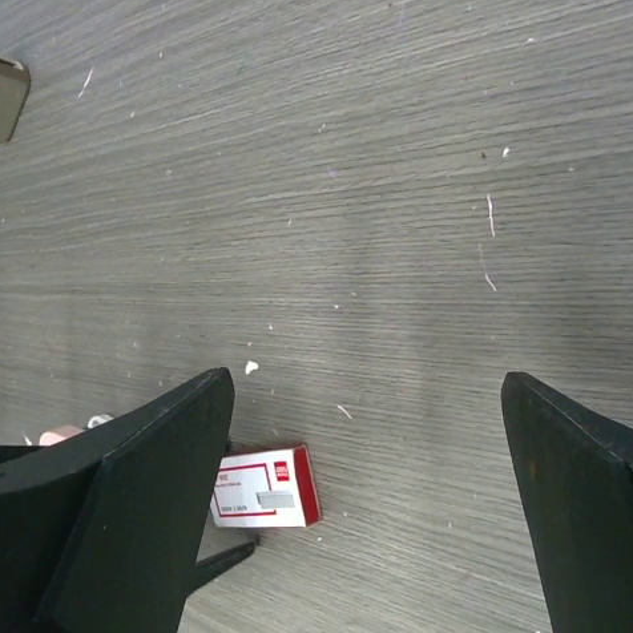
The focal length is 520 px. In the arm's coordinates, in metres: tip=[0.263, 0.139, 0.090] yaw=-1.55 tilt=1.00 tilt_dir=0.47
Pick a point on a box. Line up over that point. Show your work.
Box: pixel (263, 487)
Spot straight below the gripper: (473, 361)
Offset right in the picture ≈ -0.111 m
Offset up in the picture ≈ -0.071 m
Picture right, in the arm's axes = (cos(yaw), sin(yaw)) = (cos(-1.55), sin(-1.55)) = (0.021, -1.000)
Picture up, in the arm's axes = (-sin(yaw), cos(yaw)) = (1.000, 0.021)
Move = offset right × picture right + offset up × picture up = -0.111 × (0.021, -1.000) + (-0.071) × (1.000, 0.021) = (-0.073, 0.110) m
Goal = tip + move = (0.263, 0.139) + (-0.073, 0.110) = (0.190, 0.249) m
Distance to move = √((-0.073)² + 0.110²) = 0.132 m
Lined up to begin with (within 0.02 m)? 0.132 ≥ 0.02, so no
